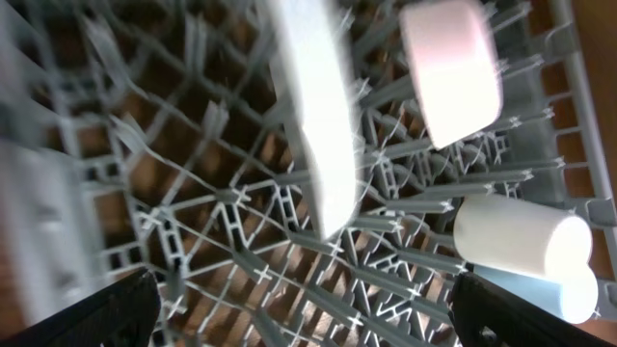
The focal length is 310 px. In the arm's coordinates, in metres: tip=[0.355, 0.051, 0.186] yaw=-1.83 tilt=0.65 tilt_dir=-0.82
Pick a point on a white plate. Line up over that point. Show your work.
White plate: at (318, 125)
Spot straight below the gripper: (223, 234)
Gap right in the picture: about 0.018 m
Gap up in the picture: about 0.060 m
Picture right, in the arm's axes = (cos(yaw), sin(yaw)) = (cos(-1.83), sin(-1.83)) = (-0.256, -0.967)
Picture up, in the arm's axes = (-sin(yaw), cos(yaw)) = (0.967, -0.256)
Move = gap right * picture right + gap up * picture up = 0.018 * (-0.256, -0.967) + 0.060 * (0.967, -0.256) = (0.053, -0.033) m
New position = tip + move = (0.355, 0.051) + (0.053, -0.033) = (0.408, 0.018) m
Distance to move = sqrt(0.053^2 + (-0.033)^2) = 0.062 m
Lined up before moving (within 0.02 m)? 0.062 >= 0.02, so no
